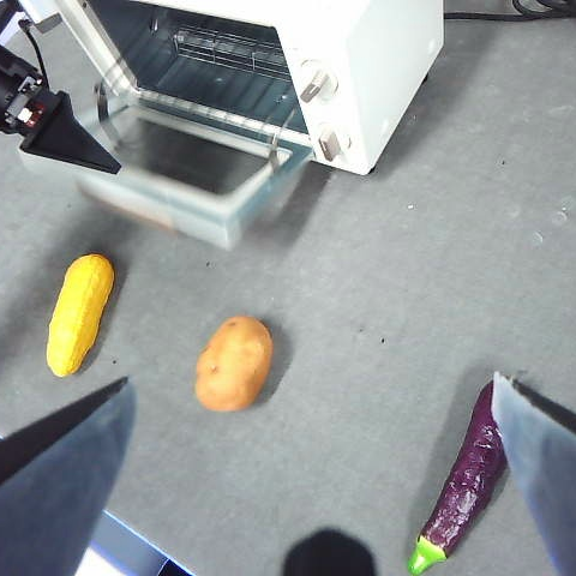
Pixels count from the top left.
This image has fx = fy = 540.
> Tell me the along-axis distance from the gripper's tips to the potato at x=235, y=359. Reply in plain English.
Along where the gripper points, the separation between its tips and the potato at x=235, y=359 is 0.308 m.
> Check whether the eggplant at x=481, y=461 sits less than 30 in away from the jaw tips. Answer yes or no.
yes
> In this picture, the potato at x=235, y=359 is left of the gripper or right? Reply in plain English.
Aligning the TCP with the potato at x=235, y=359 requires a shift to the left.
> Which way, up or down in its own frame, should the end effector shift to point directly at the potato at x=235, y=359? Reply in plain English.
For pointing at the potato at x=235, y=359, the required vertical shift in the gripper's frame is down.
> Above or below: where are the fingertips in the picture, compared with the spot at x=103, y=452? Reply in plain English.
The fingertips appear above the spot at x=103, y=452 in the picture.
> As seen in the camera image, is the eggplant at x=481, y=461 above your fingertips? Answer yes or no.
No.
